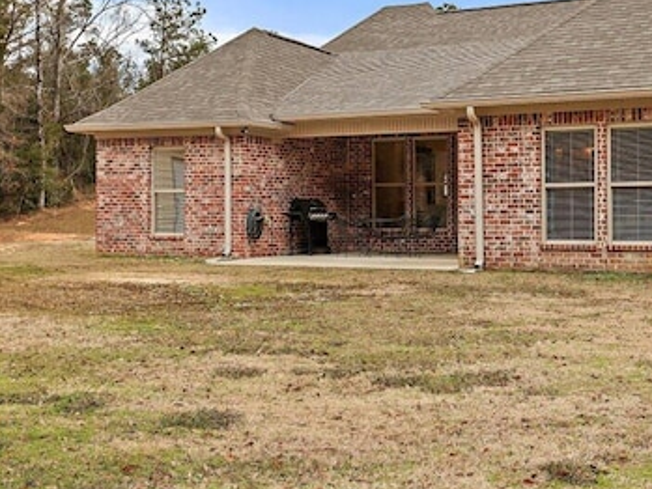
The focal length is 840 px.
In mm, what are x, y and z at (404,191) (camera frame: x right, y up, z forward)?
(1615, 1094, 17132)

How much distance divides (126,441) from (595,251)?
9027 mm

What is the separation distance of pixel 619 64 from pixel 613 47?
1.87ft

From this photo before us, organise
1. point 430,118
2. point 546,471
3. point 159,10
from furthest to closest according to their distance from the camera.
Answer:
1. point 159,10
2. point 430,118
3. point 546,471

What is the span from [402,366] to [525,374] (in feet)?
2.76

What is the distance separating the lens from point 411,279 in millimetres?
11843

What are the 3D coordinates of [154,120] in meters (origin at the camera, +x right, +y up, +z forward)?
(-3.12, 2.28, 15.65)

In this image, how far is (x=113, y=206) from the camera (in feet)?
54.3

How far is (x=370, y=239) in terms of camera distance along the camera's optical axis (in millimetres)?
17305

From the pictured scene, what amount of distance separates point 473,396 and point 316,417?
97 cm

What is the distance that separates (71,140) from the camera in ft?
114

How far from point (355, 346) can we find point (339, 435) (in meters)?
2.45

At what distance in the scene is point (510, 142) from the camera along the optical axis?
12.1m

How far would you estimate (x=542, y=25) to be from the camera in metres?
17.3

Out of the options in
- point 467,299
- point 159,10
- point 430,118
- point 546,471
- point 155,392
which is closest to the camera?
point 546,471

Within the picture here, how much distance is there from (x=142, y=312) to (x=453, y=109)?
5975 millimetres

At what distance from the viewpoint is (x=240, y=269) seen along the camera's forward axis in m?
13.4

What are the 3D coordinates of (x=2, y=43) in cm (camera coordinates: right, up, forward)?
(-1126, 705, 3034)

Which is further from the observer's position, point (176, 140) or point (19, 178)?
point (19, 178)

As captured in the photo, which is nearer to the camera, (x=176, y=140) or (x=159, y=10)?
(x=176, y=140)

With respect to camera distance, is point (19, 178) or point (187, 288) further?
point (19, 178)

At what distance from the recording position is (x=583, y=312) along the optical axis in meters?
8.19

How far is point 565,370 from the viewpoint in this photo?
5.52 meters
